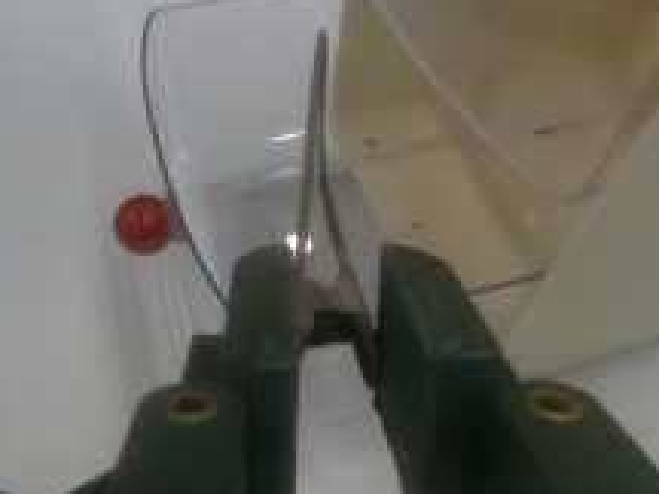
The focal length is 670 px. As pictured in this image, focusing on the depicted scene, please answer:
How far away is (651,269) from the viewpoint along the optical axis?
0.17 metres

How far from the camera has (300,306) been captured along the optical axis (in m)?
0.09

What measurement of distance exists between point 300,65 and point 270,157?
0.139 ft

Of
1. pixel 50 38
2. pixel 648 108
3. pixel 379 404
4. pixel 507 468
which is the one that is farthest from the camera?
pixel 50 38

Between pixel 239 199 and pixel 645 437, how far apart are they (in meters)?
0.17

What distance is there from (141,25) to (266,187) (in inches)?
4.92

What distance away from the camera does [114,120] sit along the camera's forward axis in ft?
0.94

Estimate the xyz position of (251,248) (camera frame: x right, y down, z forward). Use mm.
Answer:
(-30, 1, 252)

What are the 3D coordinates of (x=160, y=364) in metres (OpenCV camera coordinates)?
(-0.058, 0.040, 0.222)

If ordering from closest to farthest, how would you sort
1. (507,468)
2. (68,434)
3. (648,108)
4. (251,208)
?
(507,468), (648,108), (68,434), (251,208)

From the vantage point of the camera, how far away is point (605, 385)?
9.13 inches

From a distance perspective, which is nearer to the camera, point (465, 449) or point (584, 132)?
point (465, 449)

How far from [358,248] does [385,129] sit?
0.171 feet

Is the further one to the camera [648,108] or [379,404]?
[648,108]

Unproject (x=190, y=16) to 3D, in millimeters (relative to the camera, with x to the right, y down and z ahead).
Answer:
(-44, -73, 208)

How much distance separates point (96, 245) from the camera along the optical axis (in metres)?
0.25

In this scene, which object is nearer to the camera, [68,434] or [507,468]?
[507,468]

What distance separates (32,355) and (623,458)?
0.664ft

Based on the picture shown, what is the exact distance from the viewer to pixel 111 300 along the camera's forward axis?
234 millimetres

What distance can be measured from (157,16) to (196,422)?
6.59 inches

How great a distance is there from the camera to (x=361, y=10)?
0.23m

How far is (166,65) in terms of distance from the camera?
0.710 ft

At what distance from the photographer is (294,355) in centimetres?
7.6
